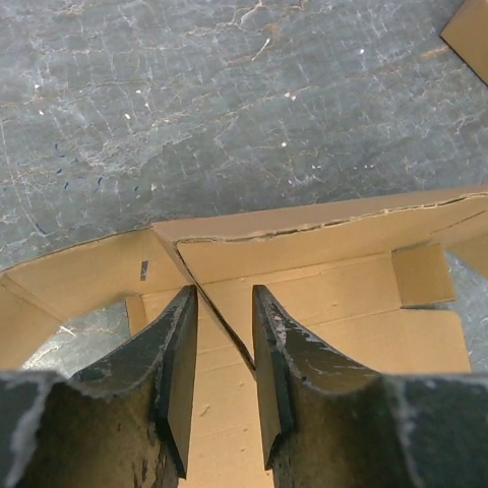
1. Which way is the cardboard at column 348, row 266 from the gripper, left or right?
right
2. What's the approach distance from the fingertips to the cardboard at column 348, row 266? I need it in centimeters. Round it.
15
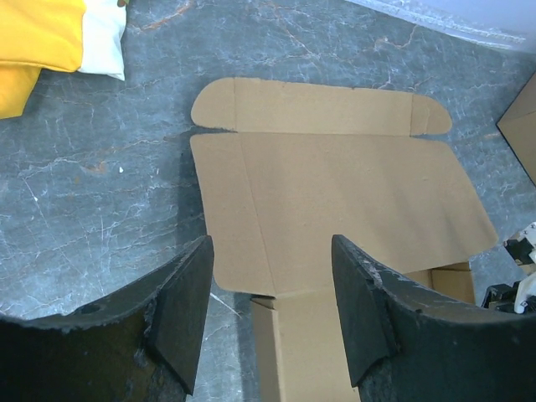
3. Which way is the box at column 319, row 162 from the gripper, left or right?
right
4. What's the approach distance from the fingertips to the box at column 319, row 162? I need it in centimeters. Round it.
19
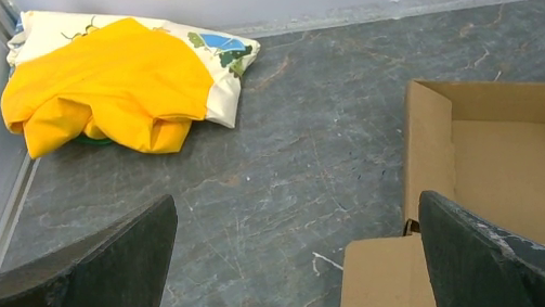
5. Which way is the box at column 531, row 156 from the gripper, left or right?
right
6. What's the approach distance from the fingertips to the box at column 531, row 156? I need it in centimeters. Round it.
21
